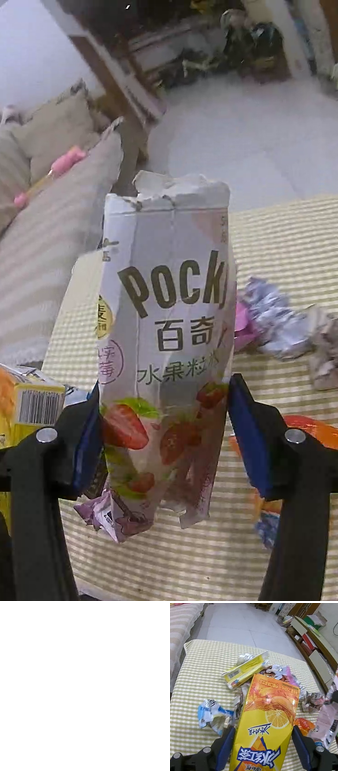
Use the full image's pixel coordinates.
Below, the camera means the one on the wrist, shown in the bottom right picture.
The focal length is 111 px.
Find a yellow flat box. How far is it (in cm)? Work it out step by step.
Pixel: (244, 669)
Edges: (226, 682), (266, 661)
Size in the image = √((266 - 226)² + (682 - 661)²) = 45 px
Physical size ≈ 11.7 cm
Distance from the camera = focal length × physical size / size in the image = 111 × 11.7 / 45 = 28.9 cm
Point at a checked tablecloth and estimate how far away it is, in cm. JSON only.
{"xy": [192, 687], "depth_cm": 24.0}
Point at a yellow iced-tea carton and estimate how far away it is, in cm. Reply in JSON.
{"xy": [264, 716], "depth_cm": 10.3}
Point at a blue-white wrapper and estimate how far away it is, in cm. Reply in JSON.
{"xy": [212, 714], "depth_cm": 19.2}
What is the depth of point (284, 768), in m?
0.235
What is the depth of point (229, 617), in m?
1.398
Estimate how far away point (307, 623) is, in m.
1.521
